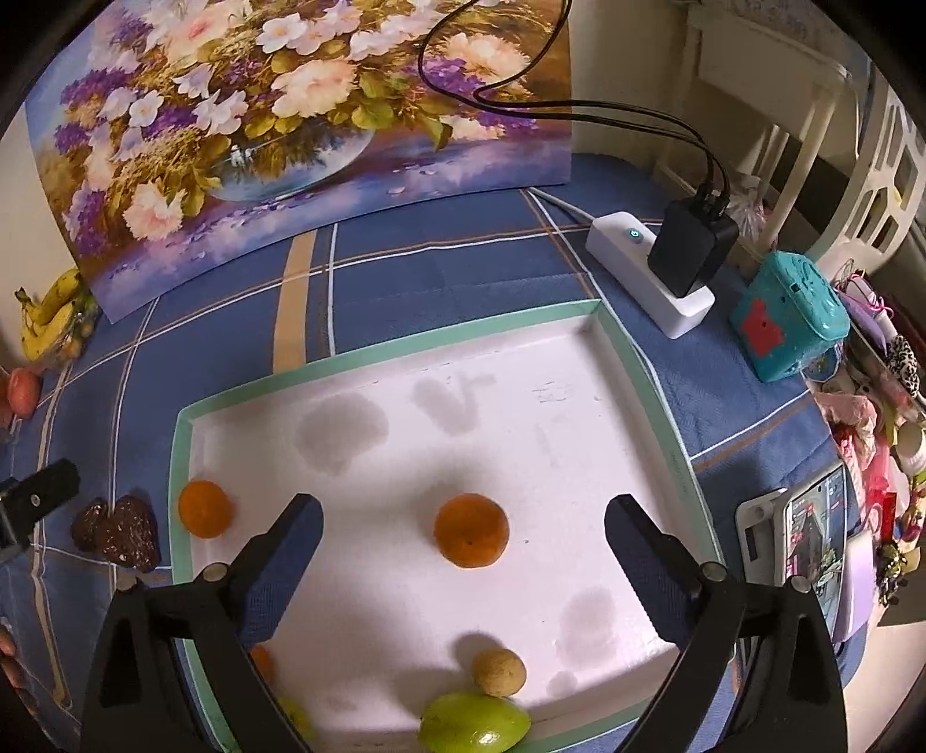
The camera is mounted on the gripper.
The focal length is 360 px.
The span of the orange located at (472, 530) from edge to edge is 3.5 cm.
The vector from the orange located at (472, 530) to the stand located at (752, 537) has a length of 18.6 cm.
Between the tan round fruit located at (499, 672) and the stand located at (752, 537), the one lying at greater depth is the stand.
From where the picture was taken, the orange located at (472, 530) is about 14.9 cm away.
